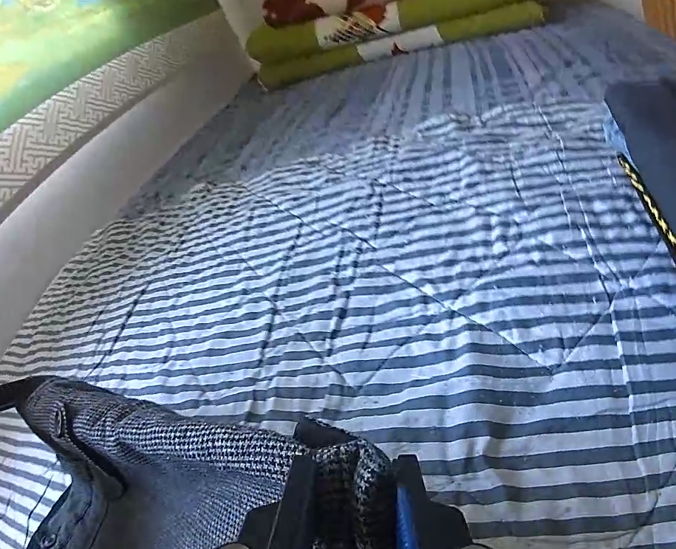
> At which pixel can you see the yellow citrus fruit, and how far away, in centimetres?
Not in this picture.
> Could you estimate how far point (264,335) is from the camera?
Around 44.4 cm.
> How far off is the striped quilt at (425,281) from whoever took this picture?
Around 40.6 cm.
